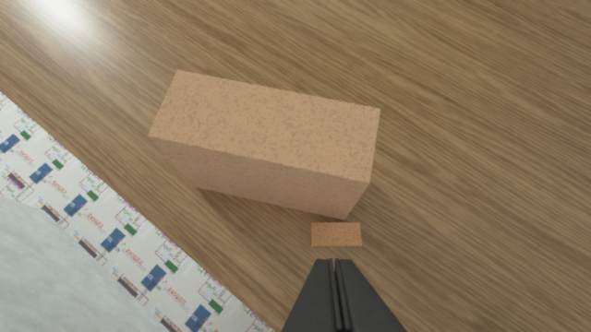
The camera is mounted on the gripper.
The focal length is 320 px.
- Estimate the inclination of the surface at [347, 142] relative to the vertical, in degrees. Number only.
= 90
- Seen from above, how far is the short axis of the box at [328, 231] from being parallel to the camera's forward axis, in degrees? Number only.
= 0
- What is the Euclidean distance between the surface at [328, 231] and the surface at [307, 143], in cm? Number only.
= 18
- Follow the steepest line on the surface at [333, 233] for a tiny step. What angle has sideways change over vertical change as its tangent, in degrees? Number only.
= 90
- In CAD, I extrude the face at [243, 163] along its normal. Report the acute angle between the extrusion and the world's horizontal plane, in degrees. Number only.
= 0
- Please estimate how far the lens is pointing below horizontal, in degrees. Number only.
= 68
